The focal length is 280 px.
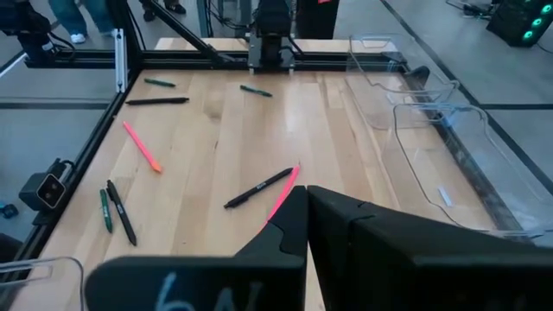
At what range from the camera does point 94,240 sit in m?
0.419

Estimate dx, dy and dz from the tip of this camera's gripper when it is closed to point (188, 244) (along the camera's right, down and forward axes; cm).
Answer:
(-14.5, 12.2, 31.2)

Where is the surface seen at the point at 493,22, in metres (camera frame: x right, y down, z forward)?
(2.840, -1.715, 3.582)

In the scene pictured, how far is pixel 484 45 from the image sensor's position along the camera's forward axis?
11.255ft

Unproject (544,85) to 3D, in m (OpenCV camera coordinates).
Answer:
(2.781, -0.704, 2.844)

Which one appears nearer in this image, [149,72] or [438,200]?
[438,200]

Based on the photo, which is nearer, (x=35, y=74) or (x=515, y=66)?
(x=35, y=74)

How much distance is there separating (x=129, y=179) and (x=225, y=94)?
303 millimetres

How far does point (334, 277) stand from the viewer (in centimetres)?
6.6

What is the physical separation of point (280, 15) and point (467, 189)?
551 millimetres

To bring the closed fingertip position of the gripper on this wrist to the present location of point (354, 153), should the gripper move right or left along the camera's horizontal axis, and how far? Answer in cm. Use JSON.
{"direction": "right", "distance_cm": 14.8}

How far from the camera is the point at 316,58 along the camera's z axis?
80.9cm

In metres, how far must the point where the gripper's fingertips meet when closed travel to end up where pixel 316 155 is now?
0.456

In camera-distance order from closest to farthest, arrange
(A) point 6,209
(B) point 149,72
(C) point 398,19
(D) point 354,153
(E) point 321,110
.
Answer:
1. (D) point 354,153
2. (E) point 321,110
3. (B) point 149,72
4. (A) point 6,209
5. (C) point 398,19

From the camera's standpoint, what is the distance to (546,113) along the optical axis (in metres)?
2.518

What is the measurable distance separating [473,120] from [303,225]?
28.64 inches

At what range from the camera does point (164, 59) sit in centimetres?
76.7

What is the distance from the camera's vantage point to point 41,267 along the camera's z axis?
39.0cm

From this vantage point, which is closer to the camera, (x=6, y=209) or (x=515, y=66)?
(x=6, y=209)

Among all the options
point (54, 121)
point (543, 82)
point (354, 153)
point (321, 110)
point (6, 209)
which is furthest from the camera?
point (543, 82)

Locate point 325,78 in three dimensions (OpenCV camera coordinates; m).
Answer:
(0.132, -0.205, 0.758)

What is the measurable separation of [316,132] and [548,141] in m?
2.713

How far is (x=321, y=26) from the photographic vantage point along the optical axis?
98.63 inches

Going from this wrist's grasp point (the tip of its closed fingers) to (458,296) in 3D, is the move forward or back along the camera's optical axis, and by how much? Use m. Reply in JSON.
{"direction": "back", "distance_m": 0.075}

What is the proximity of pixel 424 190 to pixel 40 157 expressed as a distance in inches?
78.47

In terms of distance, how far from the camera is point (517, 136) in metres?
2.295

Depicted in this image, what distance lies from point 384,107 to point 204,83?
0.458 metres
